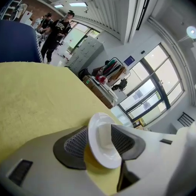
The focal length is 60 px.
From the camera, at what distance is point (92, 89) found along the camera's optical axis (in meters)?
1.741

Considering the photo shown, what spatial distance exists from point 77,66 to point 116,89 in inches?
83.56

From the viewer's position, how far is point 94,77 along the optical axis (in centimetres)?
184.5

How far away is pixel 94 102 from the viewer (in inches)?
9.05

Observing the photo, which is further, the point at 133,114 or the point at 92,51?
the point at 133,114

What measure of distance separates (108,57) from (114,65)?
0.762 m

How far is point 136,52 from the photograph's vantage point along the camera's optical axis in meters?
1.918

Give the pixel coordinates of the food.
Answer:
(104, 134)

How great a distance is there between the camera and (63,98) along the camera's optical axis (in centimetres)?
13.6

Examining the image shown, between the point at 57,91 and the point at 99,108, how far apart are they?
0.155 metres

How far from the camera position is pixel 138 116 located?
2974 mm

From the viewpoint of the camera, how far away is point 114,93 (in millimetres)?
1953

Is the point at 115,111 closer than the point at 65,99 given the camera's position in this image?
No

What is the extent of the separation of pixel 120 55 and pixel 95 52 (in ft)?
3.600

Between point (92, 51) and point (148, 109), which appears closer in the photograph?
point (92, 51)

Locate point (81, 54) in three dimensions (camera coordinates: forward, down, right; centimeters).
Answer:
(224.2, -200.8, -73.8)

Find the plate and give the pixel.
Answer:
[108,158]

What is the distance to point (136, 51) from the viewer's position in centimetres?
190.5

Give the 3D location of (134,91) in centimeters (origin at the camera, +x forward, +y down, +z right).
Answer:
(272.1, -32.9, 188.5)
